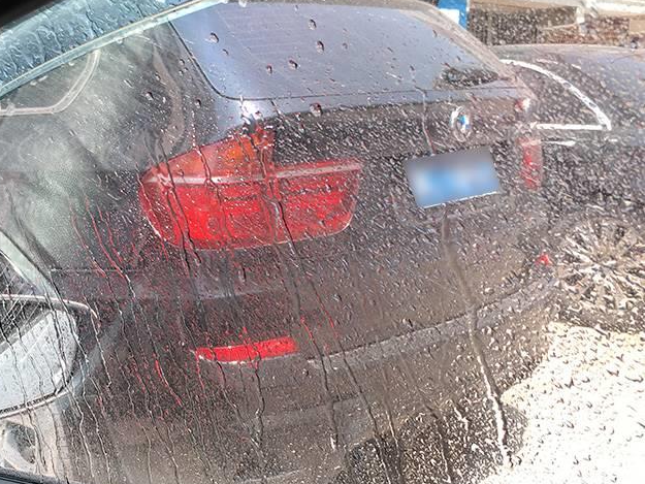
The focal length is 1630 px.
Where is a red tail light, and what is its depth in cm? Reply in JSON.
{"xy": [247, 195], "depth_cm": 496.3}
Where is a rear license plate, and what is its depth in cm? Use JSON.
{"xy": [452, 176], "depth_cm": 458.4}
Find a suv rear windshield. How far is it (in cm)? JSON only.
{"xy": [330, 44], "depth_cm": 475.9}
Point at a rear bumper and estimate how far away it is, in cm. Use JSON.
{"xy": [324, 404], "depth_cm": 495.3}
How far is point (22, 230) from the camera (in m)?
5.540
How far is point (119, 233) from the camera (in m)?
5.282
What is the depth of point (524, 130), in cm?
442.6
